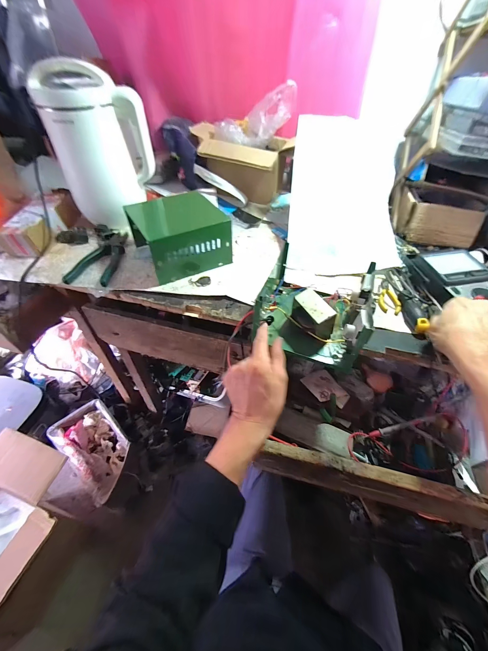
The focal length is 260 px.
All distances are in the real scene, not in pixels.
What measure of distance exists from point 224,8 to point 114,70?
0.356 meters

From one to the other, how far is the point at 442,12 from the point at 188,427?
1.325 meters

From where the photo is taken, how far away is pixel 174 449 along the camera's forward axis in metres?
1.025

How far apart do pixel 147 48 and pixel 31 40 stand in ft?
0.950

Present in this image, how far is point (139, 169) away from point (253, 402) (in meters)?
0.627

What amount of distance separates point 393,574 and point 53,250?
1233mm

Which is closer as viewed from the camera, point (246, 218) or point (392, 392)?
point (392, 392)

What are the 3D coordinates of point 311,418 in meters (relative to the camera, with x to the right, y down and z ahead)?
(0.125, 0.173, 0.483)

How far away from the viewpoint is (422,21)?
23.88 inches

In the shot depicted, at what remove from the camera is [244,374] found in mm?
356

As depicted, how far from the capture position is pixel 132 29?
0.625m

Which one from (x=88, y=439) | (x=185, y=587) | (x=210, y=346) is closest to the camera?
(x=185, y=587)

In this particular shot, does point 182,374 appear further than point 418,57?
Yes

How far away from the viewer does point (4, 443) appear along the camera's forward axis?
2.254 ft

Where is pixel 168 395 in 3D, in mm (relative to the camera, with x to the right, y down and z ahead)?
(-278, 256, 956)

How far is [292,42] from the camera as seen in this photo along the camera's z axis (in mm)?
627

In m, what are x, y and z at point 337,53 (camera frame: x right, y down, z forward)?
(0.233, -0.679, 0.650)

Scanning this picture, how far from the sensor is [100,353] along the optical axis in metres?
0.850

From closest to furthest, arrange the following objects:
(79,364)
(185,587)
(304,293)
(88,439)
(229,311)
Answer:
(185,587) < (304,293) < (229,311) < (88,439) < (79,364)

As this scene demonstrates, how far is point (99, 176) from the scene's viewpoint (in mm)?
598

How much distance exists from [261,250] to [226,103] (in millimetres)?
500

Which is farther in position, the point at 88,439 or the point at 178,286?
the point at 88,439

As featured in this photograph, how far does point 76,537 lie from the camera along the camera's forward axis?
816 millimetres
